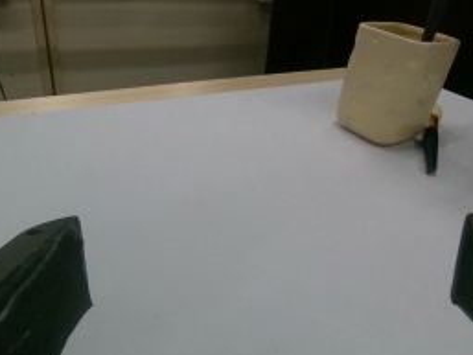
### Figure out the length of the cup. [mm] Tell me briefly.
Judging from the image, the cup is about 136 mm long.

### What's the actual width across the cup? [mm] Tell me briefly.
To grasp the cup, the gripper must open about 95 mm.

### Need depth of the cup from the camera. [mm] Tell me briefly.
The cup appears at a camera distance of 376 mm.

